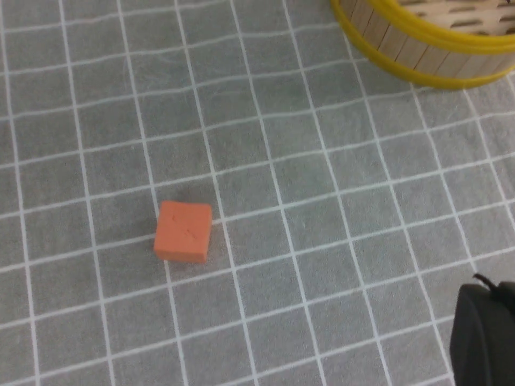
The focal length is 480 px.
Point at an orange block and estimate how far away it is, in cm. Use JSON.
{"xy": [184, 220], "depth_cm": 34.7}
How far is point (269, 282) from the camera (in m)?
0.377
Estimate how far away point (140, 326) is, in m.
0.351
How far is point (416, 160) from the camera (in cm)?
43.2
